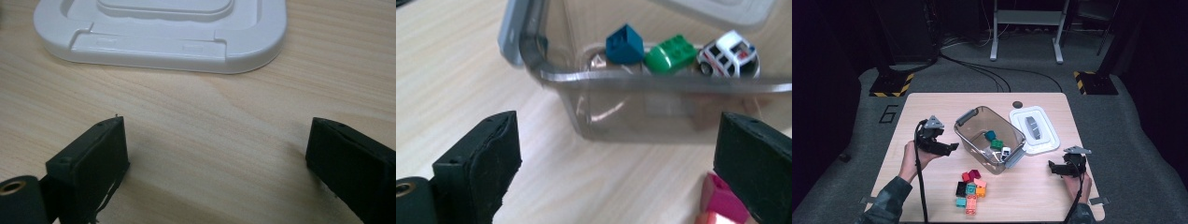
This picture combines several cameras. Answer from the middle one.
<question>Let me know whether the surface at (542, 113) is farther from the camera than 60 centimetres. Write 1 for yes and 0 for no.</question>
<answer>0</answer>
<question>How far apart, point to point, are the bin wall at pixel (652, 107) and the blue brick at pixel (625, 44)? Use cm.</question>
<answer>11.7 centimetres</answer>
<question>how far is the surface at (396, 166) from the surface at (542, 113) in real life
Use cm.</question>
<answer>14.9 centimetres</answer>
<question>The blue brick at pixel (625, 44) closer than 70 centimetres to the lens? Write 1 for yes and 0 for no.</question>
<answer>1</answer>
